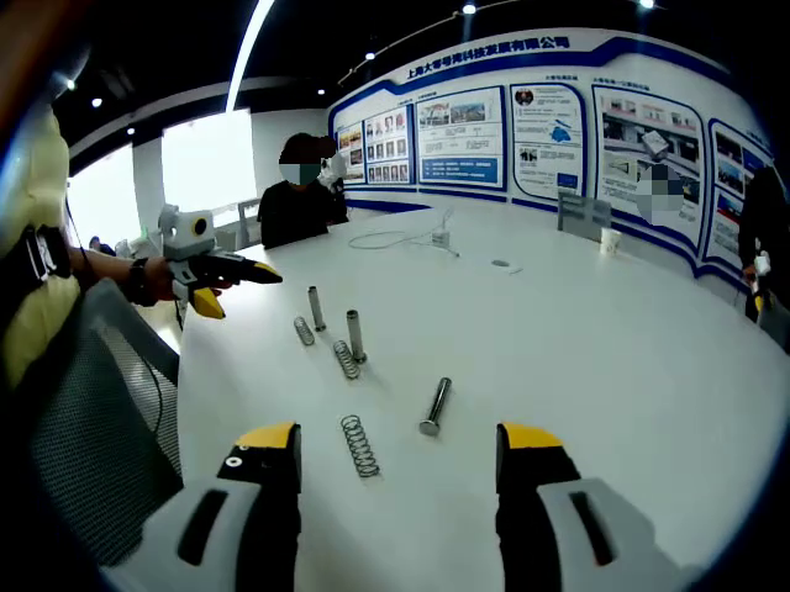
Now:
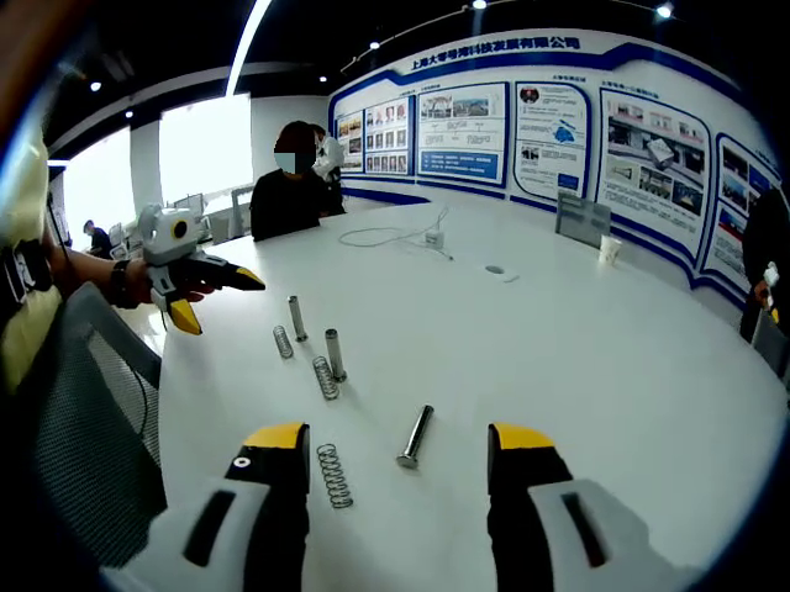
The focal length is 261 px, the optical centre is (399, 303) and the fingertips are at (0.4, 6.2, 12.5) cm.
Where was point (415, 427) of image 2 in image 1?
[435, 397]
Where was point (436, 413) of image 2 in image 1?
[453, 385]
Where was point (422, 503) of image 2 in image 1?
[442, 469]
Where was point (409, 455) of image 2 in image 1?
[431, 421]
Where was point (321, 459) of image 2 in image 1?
[345, 431]
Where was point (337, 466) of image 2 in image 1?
[362, 436]
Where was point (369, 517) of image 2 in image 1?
[393, 486]
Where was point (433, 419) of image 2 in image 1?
[451, 391]
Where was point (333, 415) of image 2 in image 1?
[355, 392]
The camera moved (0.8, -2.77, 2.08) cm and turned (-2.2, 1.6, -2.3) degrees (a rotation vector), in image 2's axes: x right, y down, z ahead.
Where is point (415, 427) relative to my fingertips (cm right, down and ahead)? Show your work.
Match in image 1: (435, 397)
Lens distortion: too large to triangulate
Estimated depth ≈ 19.8 cm
Right of the camera ≈ 1.3 cm
Down from the camera ≈ 10.2 cm
From the fingertips = (right, down, depth) − fingertips = (1.3, 10.2, 19.8) − (0.4, 6.2, 12.5) = (0.9, 4.0, 7.3) cm
Between the fingers? no
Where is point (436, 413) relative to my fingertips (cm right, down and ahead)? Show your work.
Match in image 1: (453, 385)
Lens distortion: too large to triangulate
Estimated depth ≈ 21.9 cm
Right of the camera ≈ 3.3 cm
Down from the camera ≈ 9.9 cm
From the fingertips = (right, down, depth) − fingertips = (3.3, 9.9, 21.9) − (0.4, 6.2, 12.5) = (2.9, 3.7, 9.4) cm
Between the fingers? no
